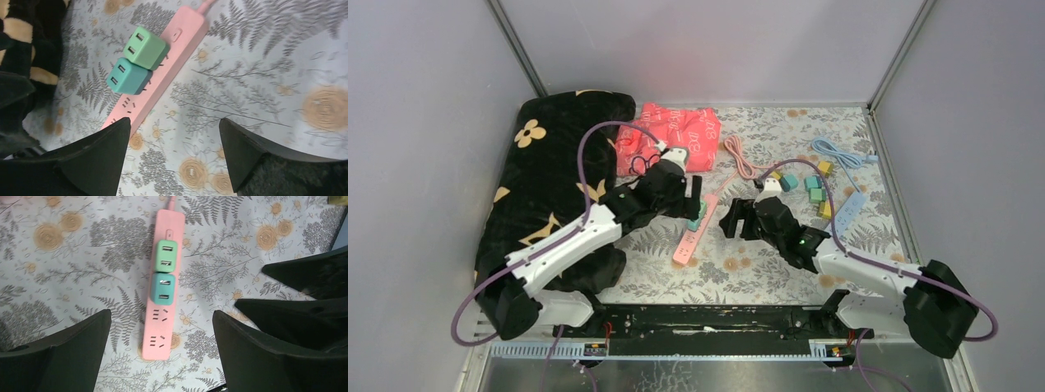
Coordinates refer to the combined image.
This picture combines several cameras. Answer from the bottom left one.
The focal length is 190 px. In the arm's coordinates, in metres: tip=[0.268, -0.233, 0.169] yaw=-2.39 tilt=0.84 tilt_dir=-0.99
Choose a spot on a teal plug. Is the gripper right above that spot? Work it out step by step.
Teal plug: pixel (162, 289)
Where the gripper would land: (146, 297)
Gap right in the image ≈ 0.015 m
Gap up in the image ≈ 0.015 m
Image right, in the arm's axes = (cos(yaw), sin(yaw)) = (cos(-2.39), sin(-2.39)) = (-0.731, -0.683)
Image up, in the arm's axes = (-sin(yaw), cos(yaw)) = (0.683, -0.731)
Move = gap right * image right + gap up * image up = 0.015 * (-0.731, -0.683) + 0.015 * (0.683, -0.731) = (-0.001, -0.021) m
Goal = tip + move = (0.268, -0.233) + (-0.001, -0.021) = (0.267, -0.254) m
Length of the move = sqrt((-0.001)^2 + (-0.021)^2) = 0.021 m
Lined up (within 0.02 m)? 0.021 >= 0.02, so no
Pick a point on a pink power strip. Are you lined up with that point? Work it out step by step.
Pink power strip: pixel (161, 327)
Where the gripper would land: (146, 297)
Gap right in the image ≈ 0.023 m
Gap up in the image ≈ -0.045 m
Image right, in the arm's axes = (cos(yaw), sin(yaw)) = (cos(-2.39), sin(-2.39)) = (-0.731, -0.683)
Image up, in the arm's axes = (-sin(yaw), cos(yaw)) = (0.683, -0.731)
Move = gap right * image right + gap up * image up = 0.023 * (-0.731, -0.683) + (-0.045) * (0.683, -0.731) = (-0.048, 0.017) m
Goal = tip + move = (0.268, -0.233) + (-0.048, 0.017) = (0.220, -0.216) m
Length of the move = sqrt((-0.048)^2 + 0.017^2) = 0.051 m
Lined up (within 0.02 m)? 0.051 >= 0.02, so no
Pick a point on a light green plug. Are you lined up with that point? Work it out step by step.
Light green plug: pixel (167, 256)
Where the gripper would land: (146, 297)
Gap right in the image ≈ 0.021 m
Gap up in the image ≈ 0.057 m
Image right, in the arm's axes = (cos(yaw), sin(yaw)) = (cos(-2.39), sin(-2.39)) = (-0.731, -0.683)
Image up, in the arm's axes = (-sin(yaw), cos(yaw)) = (0.683, -0.731)
Move = gap right * image right + gap up * image up = 0.021 * (-0.731, -0.683) + 0.057 * (0.683, -0.731) = (0.024, -0.056) m
Goal = tip + move = (0.268, -0.233) + (0.024, -0.056) = (0.292, -0.289) m
Length of the move = sqrt(0.024^2 + (-0.056)^2) = 0.061 m
Lined up (within 0.02 m)? 0.061 >= 0.02, so no
